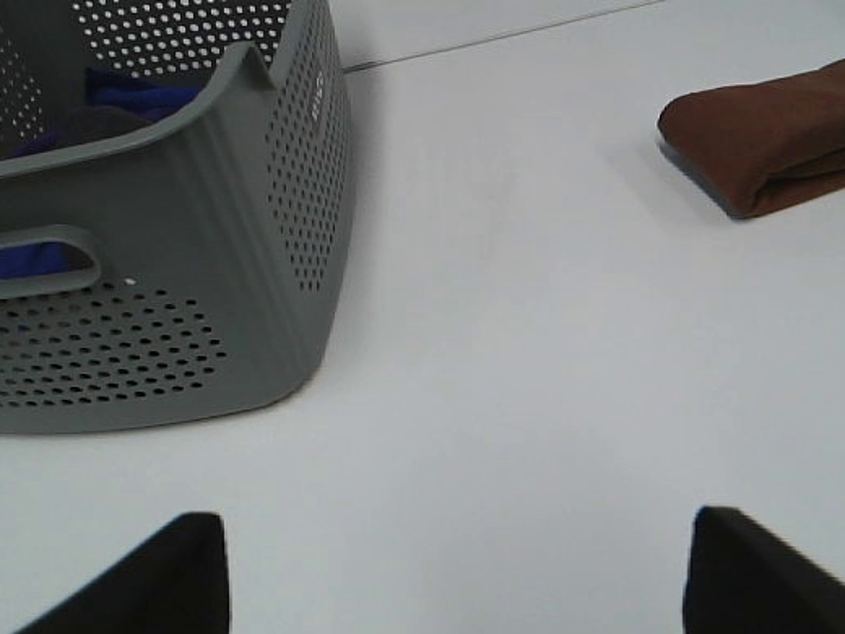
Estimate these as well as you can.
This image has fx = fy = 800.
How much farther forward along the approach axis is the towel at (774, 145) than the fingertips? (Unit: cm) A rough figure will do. Still 39cm.
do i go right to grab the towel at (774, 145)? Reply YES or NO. YES.
